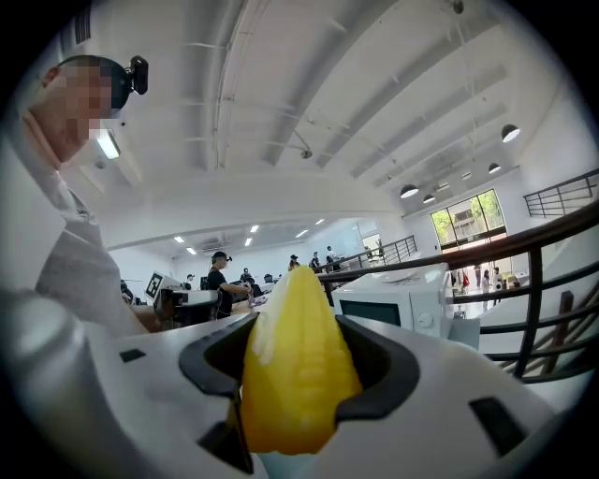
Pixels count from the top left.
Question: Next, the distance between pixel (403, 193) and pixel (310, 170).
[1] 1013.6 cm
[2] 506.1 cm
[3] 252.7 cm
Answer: [3]

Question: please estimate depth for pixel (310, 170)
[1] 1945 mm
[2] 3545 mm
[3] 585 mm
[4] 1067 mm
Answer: [2]

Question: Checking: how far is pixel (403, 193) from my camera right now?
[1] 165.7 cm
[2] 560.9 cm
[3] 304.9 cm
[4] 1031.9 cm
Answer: [3]

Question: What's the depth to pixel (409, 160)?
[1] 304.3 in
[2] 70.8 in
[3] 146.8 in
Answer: [3]

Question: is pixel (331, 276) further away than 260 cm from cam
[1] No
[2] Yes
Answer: [1]

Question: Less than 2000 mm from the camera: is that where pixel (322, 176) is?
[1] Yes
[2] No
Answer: [2]

